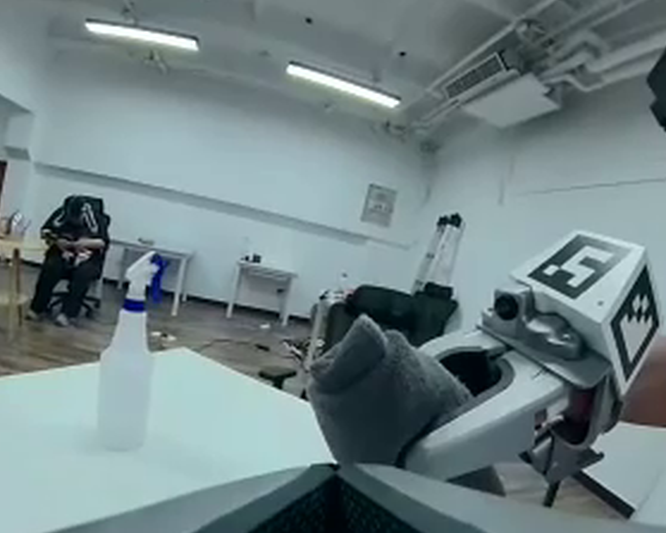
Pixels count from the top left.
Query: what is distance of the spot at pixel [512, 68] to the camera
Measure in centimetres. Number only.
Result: 248.8
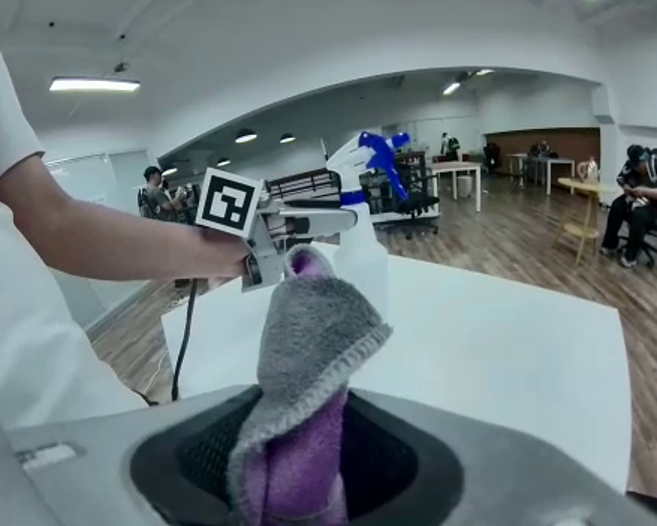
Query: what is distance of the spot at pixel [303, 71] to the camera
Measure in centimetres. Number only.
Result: 265.2
